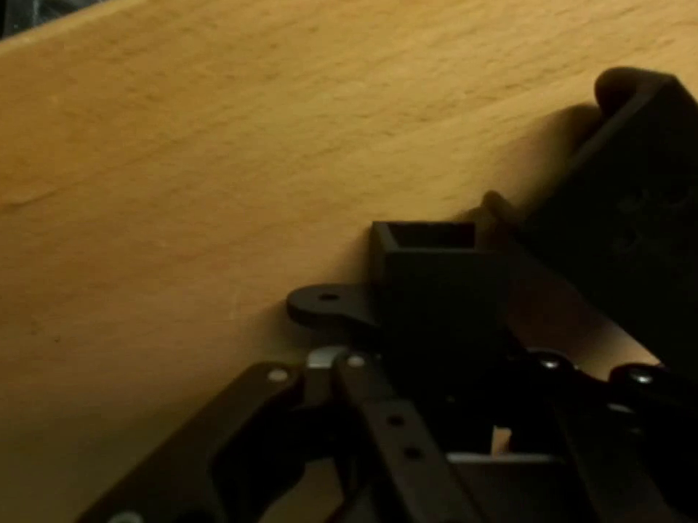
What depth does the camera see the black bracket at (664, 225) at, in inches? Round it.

5

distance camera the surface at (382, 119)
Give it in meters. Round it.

0.15

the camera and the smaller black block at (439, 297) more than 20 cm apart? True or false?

false

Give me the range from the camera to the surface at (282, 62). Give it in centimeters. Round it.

14

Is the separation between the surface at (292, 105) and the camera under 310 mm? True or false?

true

